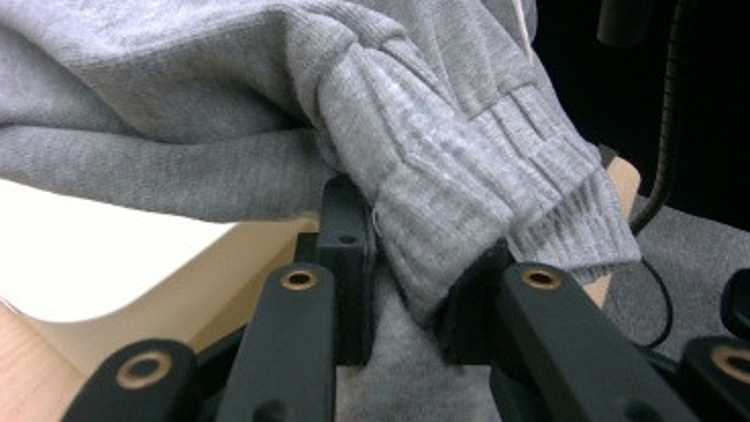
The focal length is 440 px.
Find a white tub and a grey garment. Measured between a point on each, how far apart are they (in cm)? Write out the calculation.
White tub: at (78, 261), depth ≈ 30.1 cm
Grey garment: at (233, 86), depth ≈ 10.4 cm
Gap across the image ≈ 18.0 cm
Depth gap = 30.1 - 10.4 = 19.7 cm
Straight-line distance = √(gap across the image² + depth gap²) = √(18.0² + 19.7²) = 26.7 cm
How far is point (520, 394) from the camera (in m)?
0.07
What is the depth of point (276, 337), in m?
0.06
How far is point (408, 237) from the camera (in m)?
0.08
